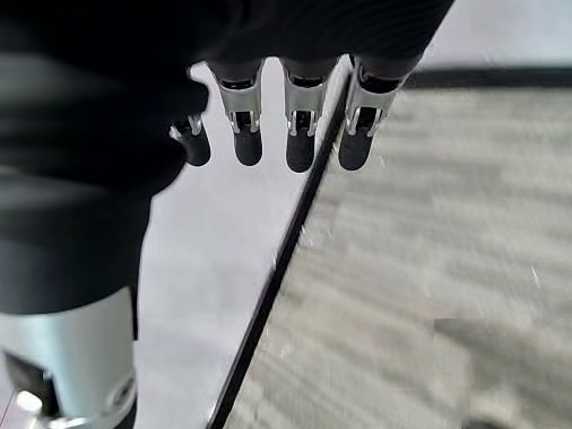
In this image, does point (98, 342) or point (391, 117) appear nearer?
point (98, 342)

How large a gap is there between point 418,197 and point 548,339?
0.298 metres

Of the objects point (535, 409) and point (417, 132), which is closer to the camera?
point (535, 409)

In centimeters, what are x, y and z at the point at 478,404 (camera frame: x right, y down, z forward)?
(28.0, 27.6, 50.3)

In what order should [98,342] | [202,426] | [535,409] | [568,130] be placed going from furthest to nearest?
[202,426] → [568,130] → [535,409] → [98,342]

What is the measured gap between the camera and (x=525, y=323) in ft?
1.679

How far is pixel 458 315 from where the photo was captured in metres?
0.562

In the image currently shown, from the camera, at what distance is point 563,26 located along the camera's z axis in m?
0.537

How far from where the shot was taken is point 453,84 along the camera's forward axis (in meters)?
0.714

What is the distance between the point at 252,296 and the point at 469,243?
415 millimetres

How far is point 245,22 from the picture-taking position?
0.238 ft

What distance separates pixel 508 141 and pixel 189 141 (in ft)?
2.051

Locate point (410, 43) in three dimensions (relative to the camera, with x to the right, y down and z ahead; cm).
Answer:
(3.1, -4.2, 9.4)

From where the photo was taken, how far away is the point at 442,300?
584 millimetres

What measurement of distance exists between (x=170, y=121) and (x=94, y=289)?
0.112 ft

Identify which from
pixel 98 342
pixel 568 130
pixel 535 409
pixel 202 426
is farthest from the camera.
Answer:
pixel 202 426

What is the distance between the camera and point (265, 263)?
740 millimetres

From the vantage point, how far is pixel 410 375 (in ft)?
1.861

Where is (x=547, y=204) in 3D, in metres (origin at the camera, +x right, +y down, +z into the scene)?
(0.394, -0.013, 0.553)

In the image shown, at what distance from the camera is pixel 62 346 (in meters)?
0.062
